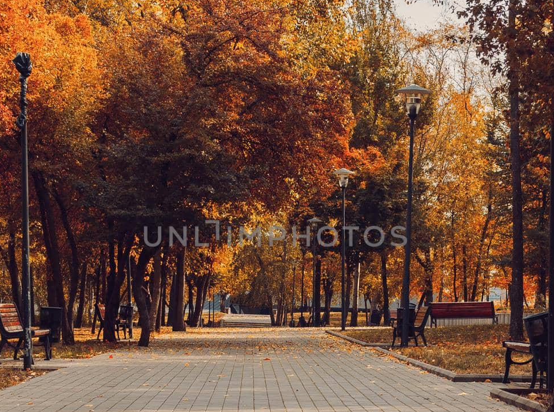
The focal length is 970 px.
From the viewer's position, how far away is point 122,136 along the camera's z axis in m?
30.1

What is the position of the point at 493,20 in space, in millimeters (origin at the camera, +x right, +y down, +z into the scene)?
(2707, -2316, 12199)

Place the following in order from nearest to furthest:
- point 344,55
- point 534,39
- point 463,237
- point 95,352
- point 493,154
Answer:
1. point 534,39
2. point 95,352
3. point 344,55
4. point 493,154
5. point 463,237

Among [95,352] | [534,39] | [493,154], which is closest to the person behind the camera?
[534,39]

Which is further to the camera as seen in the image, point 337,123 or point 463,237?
point 463,237

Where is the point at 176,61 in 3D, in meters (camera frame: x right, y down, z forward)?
(-2.97, -4.29, 28.94)

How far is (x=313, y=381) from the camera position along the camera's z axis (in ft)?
53.7

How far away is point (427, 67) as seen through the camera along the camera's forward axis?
49.0 m

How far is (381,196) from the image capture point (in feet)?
157

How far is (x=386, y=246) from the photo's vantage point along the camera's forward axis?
4845 cm

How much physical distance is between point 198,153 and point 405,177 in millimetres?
23608

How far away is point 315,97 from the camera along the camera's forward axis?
97.4ft

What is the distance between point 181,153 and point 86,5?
1374 centimetres

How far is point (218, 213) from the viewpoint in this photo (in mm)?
30483

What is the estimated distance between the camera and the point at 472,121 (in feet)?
175

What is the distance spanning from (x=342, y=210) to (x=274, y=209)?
10.7 m

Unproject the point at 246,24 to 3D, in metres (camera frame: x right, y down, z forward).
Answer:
(-0.93, -5.46, 29.26)

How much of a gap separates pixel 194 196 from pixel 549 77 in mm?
17009

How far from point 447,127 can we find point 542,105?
3972 centimetres

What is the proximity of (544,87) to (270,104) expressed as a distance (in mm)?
19237

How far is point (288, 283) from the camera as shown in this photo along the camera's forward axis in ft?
205

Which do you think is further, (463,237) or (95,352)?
(463,237)

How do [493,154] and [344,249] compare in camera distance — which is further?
[493,154]
